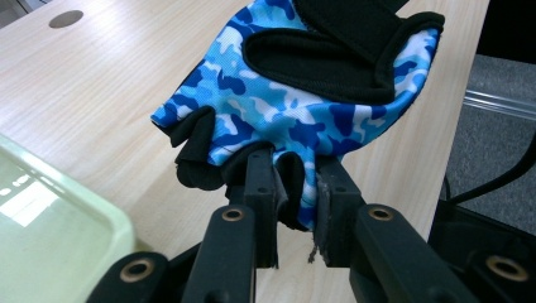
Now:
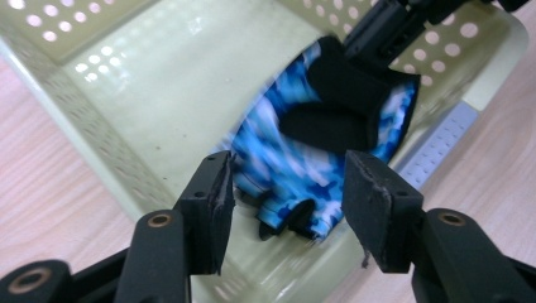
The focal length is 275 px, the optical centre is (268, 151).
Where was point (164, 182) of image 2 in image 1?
out of view
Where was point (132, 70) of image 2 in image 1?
out of view
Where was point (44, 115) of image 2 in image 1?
out of view
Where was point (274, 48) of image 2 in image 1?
[13, 230]
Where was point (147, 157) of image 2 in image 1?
out of view
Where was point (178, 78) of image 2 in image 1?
out of view
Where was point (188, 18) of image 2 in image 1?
out of view
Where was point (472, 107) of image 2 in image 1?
out of view
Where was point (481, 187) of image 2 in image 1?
out of view
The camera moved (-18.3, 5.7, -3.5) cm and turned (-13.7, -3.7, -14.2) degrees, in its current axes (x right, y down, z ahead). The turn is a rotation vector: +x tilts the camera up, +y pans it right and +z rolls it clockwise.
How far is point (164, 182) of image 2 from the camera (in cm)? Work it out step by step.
Match in image 1: out of view, so can't triangulate
Depth by eye ≈ 20.5 cm
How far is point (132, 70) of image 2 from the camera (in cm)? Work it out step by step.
Match in image 1: out of view, so can't triangulate
Depth by eye ≈ 24.6 cm
